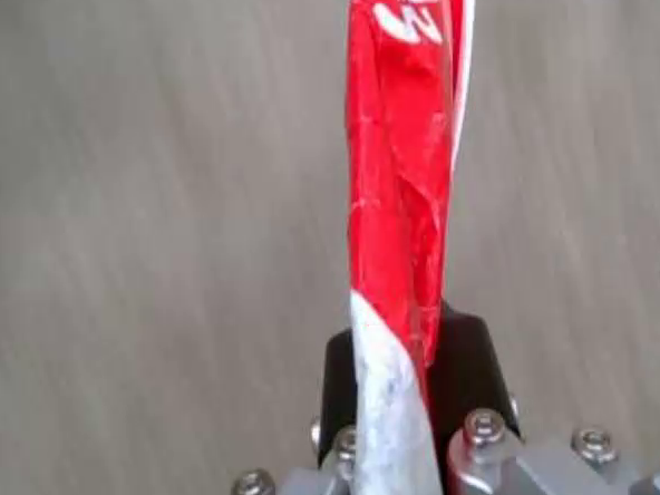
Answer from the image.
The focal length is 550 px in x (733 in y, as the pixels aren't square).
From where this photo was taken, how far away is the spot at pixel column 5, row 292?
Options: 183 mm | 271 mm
271 mm
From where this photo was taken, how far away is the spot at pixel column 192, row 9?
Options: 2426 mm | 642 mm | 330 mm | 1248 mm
330 mm
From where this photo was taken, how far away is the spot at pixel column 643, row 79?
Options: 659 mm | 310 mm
310 mm
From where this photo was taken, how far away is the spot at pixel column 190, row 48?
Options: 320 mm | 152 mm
320 mm
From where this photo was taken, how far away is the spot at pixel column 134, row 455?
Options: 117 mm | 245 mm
245 mm
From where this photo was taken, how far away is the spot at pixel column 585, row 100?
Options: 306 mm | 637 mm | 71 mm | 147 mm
306 mm
